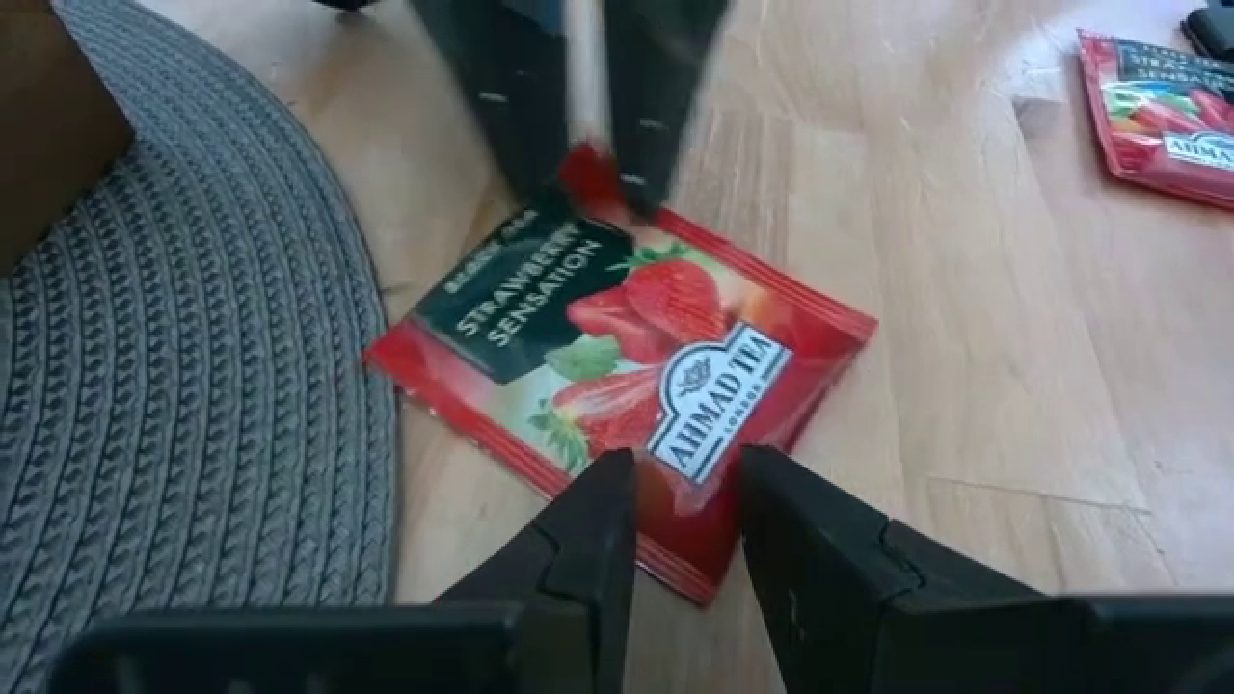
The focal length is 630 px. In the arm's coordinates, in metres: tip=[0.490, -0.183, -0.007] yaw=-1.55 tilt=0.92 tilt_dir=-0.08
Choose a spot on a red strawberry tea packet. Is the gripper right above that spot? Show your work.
Red strawberry tea packet: pixel (610, 336)
Where the gripper would land: (669, 483)
Error right in the picture ≈ -0.011 m
Error up in the picture ≈ 0.032 m
Picture right, in the arm's axes = (cos(yaw), sin(yaw)) = (cos(-1.55), sin(-1.55)) = (0.021, -1.000)
Picture up, in the arm's axes = (-sin(yaw), cos(yaw)) = (1.000, 0.021)
Move = error right × picture right + error up × picture up = -0.011 × (0.021, -1.000) + 0.032 × (1.000, 0.021) = (0.032, 0.012) m
New position = tip + move = (0.490, -0.183) + (0.032, 0.012) = (0.522, -0.171) m
Length of the move = √(0.032² + 0.012²) = 0.034 m
Lined up (within 0.02 m)? 0.034 ≥ 0.02, so no
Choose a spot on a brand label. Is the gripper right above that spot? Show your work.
Brand label: pixel (718, 378)
Where the gripper would land: (669, 483)
Error right in the picture ≈ 0.011 m
Error up in the picture ≈ 0.023 m
Picture right, in the arm's axes = (cos(yaw), sin(yaw)) = (cos(-1.55), sin(-1.55)) = (0.021, -1.000)
Picture up, in the arm's axes = (-sin(yaw), cos(yaw)) = (1.000, 0.021)
Move = error right × picture right + error up × picture up = 0.011 × (0.021, -1.000) + 0.023 × (1.000, 0.021) = (0.023, -0.011) m
New position = tip + move = (0.490, -0.183) + (0.023, -0.011) = (0.513, -0.194) m
Length of the move = √(0.023² + (-0.011)²) = 0.025 m
Lined up (within 0.02 m)? 0.025 ≥ 0.02, so no
